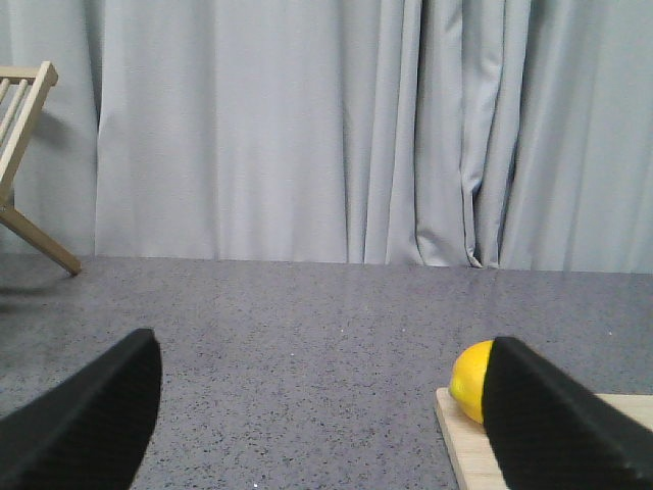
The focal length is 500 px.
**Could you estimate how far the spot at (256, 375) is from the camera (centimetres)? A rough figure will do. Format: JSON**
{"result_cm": 49}

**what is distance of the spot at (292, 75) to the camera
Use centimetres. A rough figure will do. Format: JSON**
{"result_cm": 68}

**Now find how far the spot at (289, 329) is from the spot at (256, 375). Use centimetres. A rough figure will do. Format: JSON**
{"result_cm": 9}

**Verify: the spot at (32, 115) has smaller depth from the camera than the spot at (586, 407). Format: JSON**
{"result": false}

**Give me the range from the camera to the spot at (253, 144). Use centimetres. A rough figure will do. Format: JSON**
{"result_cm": 72}

